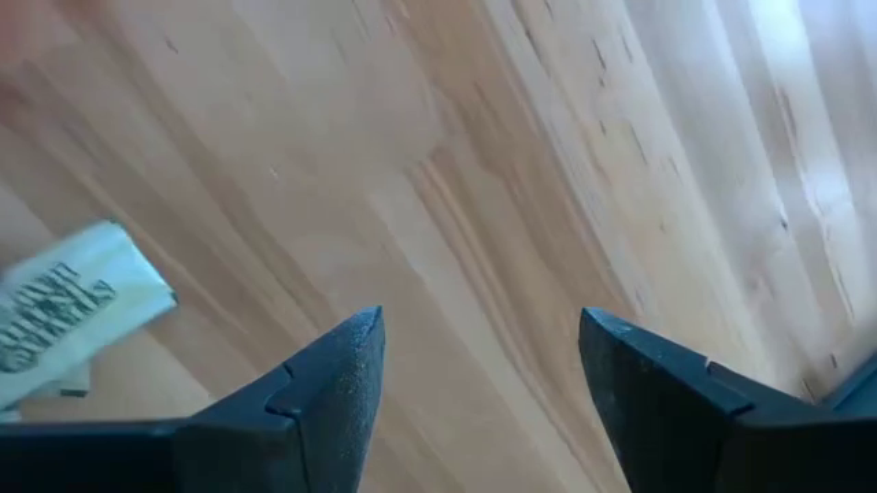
Prompt: How far forward must the end effector still travel before its fingertips come level with the sachet at [76, 315]?
A: 2.4cm
B: 4.1cm
C: 12.5cm
D: 7.2cm
Response: A

Prompt: Determine the left-right offset of the sachet at [76, 315] from the fingertips.
A: left by 12.4cm
B: right by 12.4cm
Response: A

